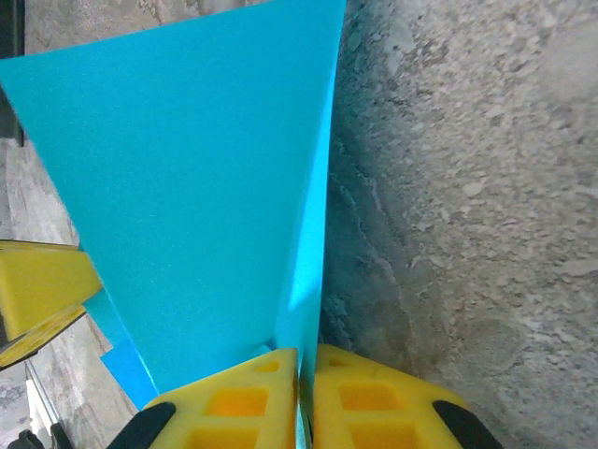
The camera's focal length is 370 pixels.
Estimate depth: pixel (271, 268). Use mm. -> In camera coordinates, pixel (271, 268) has a depth of 106 mm.
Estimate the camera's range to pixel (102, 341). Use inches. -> From the viewpoint of this photo, pixel (102, 341) is 10.8 in away.
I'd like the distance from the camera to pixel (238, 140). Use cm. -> Looking through the camera, pixel (238, 140) is about 9.5 cm away.
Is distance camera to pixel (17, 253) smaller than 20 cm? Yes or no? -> Yes.
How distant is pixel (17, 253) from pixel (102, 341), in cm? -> Straight-line distance, pixel (102, 341) to pixel (17, 253): 16.0 cm.
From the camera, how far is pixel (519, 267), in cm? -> From the viewpoint of this photo, pixel (519, 267) is 7.0 cm away.
